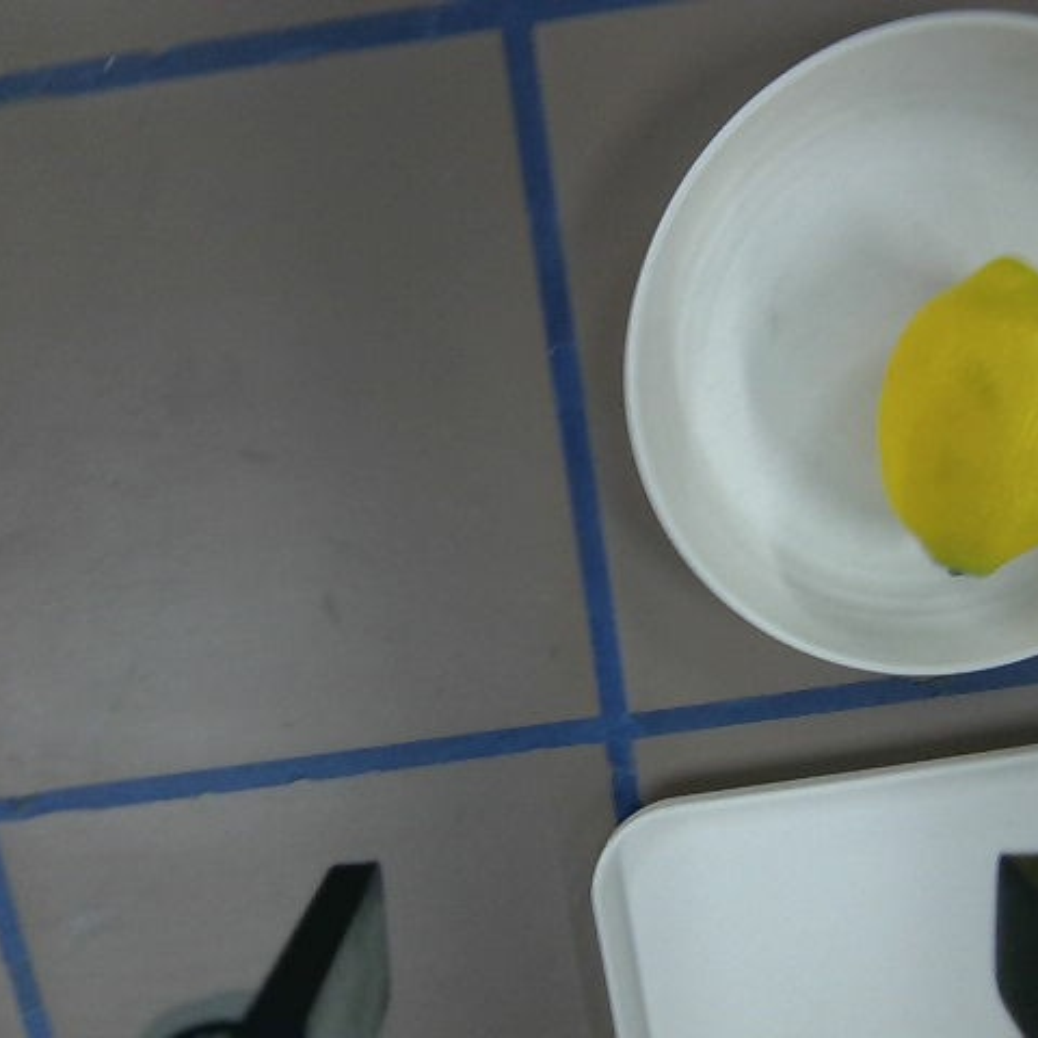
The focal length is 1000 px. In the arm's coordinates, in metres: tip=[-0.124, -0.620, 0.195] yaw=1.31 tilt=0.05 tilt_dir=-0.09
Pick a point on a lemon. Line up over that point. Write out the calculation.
Lemon: pixel (1002, 383)
Going straight down, the gripper lands at: (643, 600)
Error right in the picture ≈ 0.099 m
Error up in the picture ≈ 0.074 m
Picture right, in the arm's axes = (cos(yaw), sin(yaw)) = (cos(1.31), sin(1.31)) = (0.258, 0.966)
Picture up, in the arm's axes = (-sin(yaw), cos(yaw)) = (-0.966, 0.258)
Move = error right × picture right + error up × picture up = 0.099 × (0.258, 0.966) + 0.074 × (-0.966, 0.258) = (-0.046, 0.115) m
Target = tip + move = (-0.124, -0.620) + (-0.046, 0.115) = (-0.170, -0.505) m
Length of the move = √((-0.046)² + 0.115²) = 0.124 m
Already lined up (within 0.02 m)? 0.124 ≥ 0.02, so no
